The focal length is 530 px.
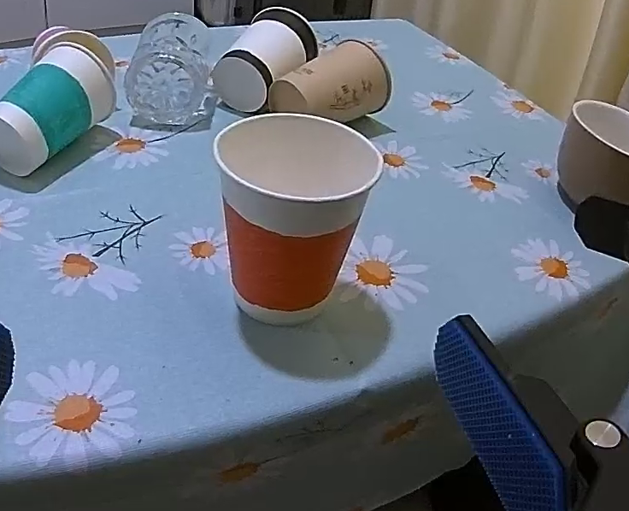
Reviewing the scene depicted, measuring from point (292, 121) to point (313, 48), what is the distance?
234 mm

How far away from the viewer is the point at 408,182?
396 millimetres

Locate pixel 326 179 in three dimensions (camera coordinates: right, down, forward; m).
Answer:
(0.006, -0.038, 0.266)

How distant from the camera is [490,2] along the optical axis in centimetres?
111.6

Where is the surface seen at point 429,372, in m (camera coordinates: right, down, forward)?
(0.062, 0.063, 0.273)

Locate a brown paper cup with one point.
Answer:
(334, 91)

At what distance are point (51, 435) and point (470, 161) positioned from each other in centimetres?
37.2

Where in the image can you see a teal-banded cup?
(50, 116)

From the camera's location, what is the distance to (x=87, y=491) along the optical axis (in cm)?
20.9

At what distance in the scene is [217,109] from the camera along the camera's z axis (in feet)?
1.452

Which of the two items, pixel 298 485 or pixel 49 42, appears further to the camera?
pixel 49 42

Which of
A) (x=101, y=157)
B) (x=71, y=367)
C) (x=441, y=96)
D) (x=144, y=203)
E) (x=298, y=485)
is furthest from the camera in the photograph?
(x=441, y=96)

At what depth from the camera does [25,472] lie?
0.190m

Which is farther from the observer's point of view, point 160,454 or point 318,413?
point 318,413

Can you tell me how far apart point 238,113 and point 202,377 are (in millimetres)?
269

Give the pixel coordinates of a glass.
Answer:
(167,80)

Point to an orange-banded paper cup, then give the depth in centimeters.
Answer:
(296, 223), 22.2 centimeters

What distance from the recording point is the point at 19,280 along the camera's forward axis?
0.266 metres

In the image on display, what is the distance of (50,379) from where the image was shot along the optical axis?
0.227 metres

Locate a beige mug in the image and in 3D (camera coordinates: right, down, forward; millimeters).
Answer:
[616, 155], at (226, -64, 340)

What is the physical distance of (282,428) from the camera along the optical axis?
0.239 m

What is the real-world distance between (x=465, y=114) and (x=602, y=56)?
57.8cm
